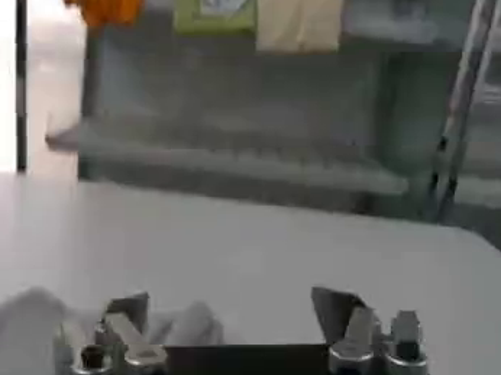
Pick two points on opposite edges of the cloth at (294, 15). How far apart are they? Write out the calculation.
Real size ~ 18.7 cm
Edges: (258, 15), (340, 15)
Size in the image = 340 - 258 = 82 px
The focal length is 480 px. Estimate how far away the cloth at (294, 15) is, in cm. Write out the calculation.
Distance from the camera = focal length * real size / size in the image = 480 * 18.7 / 82 = 109.5 cm
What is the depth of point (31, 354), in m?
0.301
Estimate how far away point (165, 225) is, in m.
0.553
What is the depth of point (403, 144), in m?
1.325
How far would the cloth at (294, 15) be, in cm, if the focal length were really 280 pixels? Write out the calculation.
Distance from the camera = focal length * real size / size in the image = 280 * 18.7 / 82 = 63.9 cm
